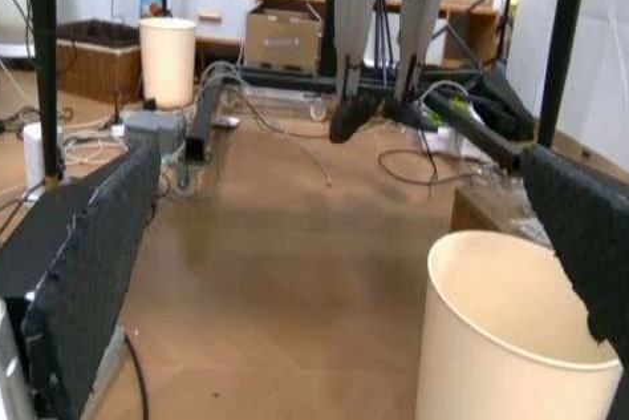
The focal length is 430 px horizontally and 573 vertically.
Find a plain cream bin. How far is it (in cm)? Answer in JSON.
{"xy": [514, 362], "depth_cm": 43.0}
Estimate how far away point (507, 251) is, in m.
0.611
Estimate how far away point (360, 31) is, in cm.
111.8
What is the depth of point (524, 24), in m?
2.152
